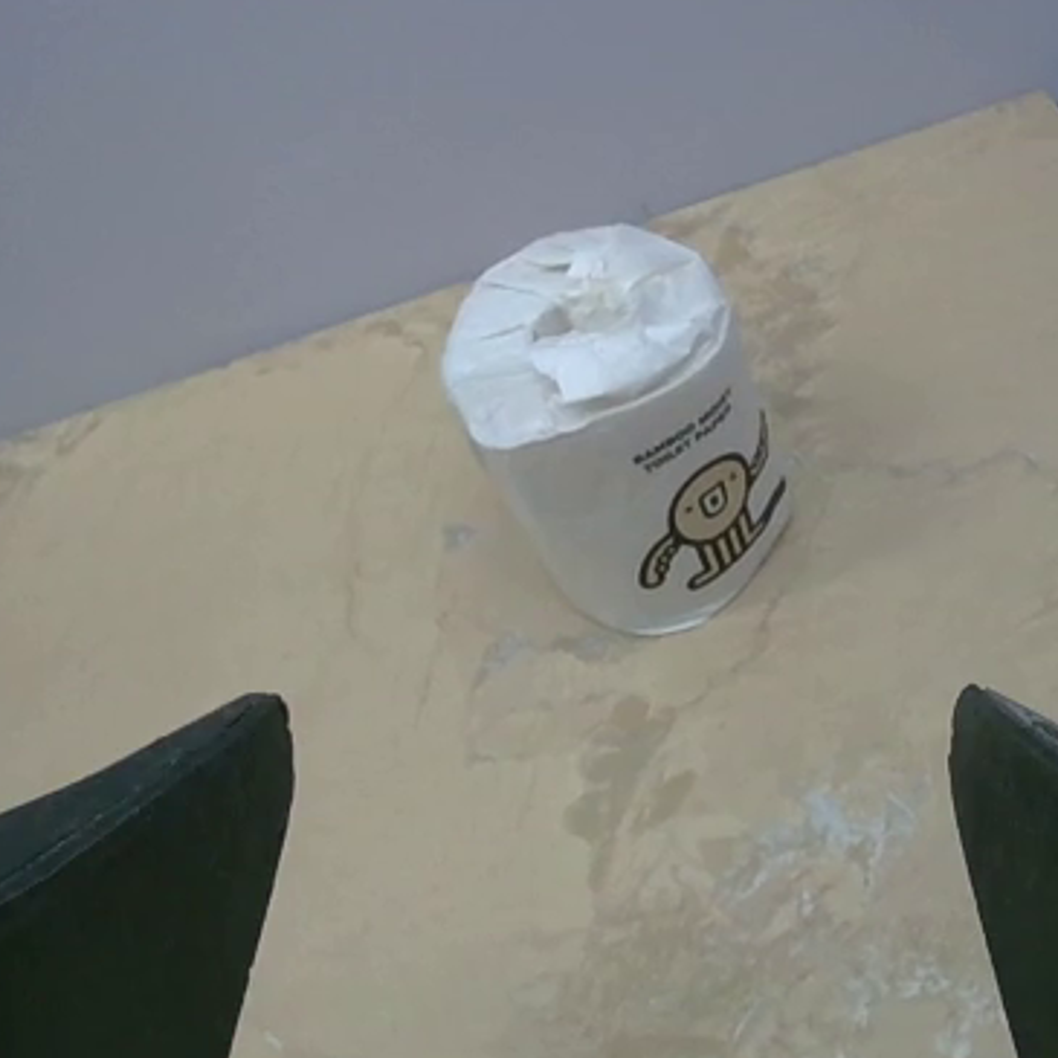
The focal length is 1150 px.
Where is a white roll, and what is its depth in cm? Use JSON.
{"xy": [592, 360], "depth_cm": 35.6}
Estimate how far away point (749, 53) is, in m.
0.547
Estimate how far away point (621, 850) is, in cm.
39.0
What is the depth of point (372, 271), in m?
0.599
